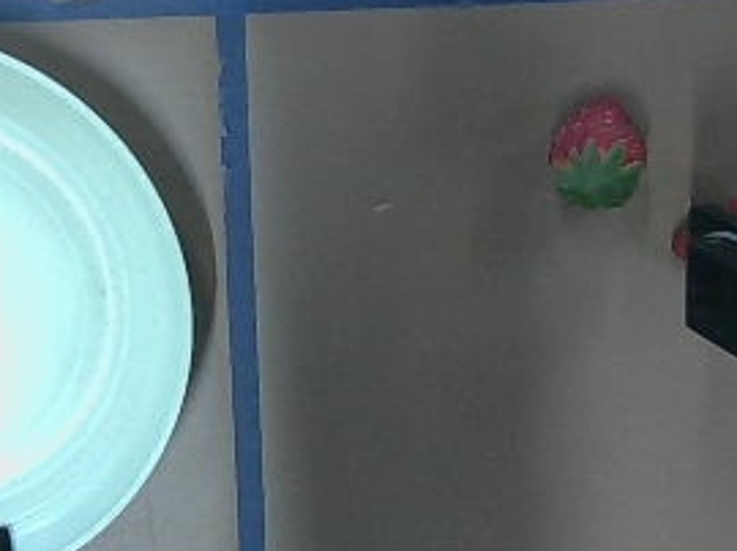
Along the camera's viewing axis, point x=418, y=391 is 0.463 metres out.
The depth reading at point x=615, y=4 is 0.436 metres.
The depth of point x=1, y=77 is 0.411 metres.
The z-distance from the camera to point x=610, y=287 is 0.459 metres.
